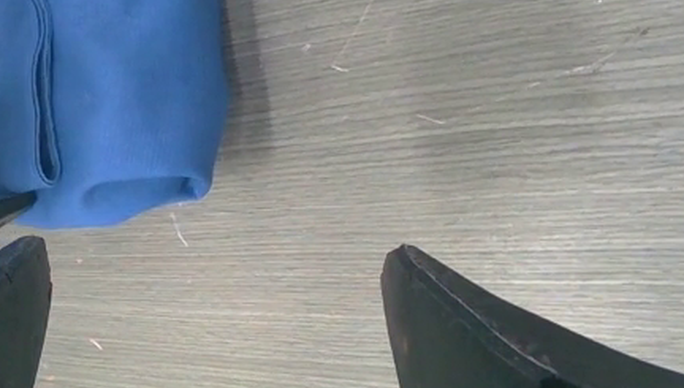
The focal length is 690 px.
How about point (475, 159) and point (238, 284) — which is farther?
point (238, 284)

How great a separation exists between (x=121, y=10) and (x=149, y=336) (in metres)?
0.190

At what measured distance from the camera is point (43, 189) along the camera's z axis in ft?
0.905

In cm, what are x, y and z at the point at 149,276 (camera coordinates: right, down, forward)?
(-10.7, 4.6, 36.9)

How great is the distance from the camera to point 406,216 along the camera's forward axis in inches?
12.30

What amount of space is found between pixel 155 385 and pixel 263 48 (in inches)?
7.80

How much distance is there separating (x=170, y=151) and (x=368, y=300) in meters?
0.117

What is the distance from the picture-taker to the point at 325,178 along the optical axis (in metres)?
0.324

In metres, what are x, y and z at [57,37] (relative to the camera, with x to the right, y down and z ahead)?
(-0.120, -0.066, 0.272)

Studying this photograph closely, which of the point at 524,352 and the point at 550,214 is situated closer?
the point at 524,352

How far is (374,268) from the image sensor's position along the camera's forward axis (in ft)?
1.055

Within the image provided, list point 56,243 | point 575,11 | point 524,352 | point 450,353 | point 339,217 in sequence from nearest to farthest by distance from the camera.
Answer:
point 524,352 < point 450,353 < point 575,11 < point 339,217 < point 56,243

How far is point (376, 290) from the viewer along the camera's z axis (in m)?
0.323

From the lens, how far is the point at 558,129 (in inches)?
11.22

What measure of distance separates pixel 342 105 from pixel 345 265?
0.074 meters

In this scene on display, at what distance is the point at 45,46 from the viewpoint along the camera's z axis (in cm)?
27.2

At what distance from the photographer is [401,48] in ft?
0.992

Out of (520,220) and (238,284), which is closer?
(520,220)

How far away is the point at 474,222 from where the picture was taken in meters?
0.302

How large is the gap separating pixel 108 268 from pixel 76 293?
0.032m

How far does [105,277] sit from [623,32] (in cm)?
28.5

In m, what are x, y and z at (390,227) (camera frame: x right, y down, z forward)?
(0.020, 0.015, 0.316)

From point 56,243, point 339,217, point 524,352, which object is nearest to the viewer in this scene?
point 524,352
